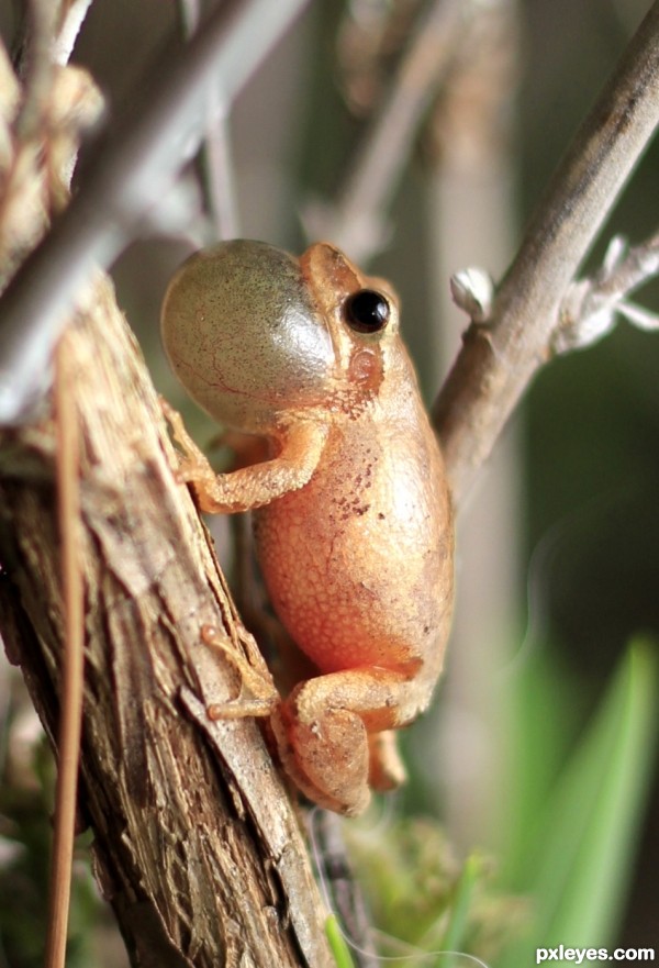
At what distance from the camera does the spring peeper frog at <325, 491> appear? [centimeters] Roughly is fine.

Roughly 7 cm.

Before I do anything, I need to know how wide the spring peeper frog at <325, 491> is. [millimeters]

Roughly 13 mm.

